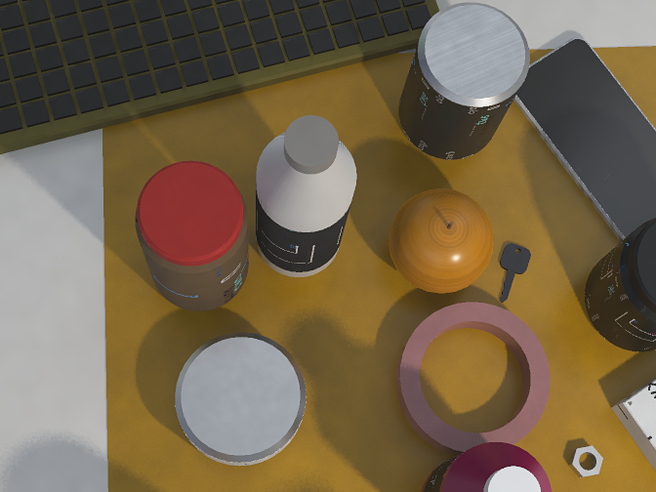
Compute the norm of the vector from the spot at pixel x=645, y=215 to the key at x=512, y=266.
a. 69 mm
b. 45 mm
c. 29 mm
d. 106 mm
d.
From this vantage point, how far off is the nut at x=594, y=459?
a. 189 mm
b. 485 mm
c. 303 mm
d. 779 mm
d.
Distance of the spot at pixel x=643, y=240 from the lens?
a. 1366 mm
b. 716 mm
b.
